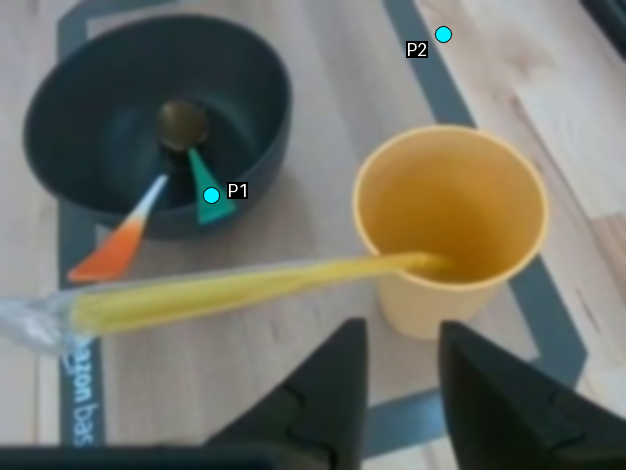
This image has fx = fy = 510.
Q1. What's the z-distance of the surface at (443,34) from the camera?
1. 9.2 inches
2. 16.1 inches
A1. 2

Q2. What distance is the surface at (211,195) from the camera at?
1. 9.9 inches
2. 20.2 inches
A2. 1

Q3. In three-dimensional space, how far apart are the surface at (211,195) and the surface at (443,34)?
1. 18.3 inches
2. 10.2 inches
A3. 2

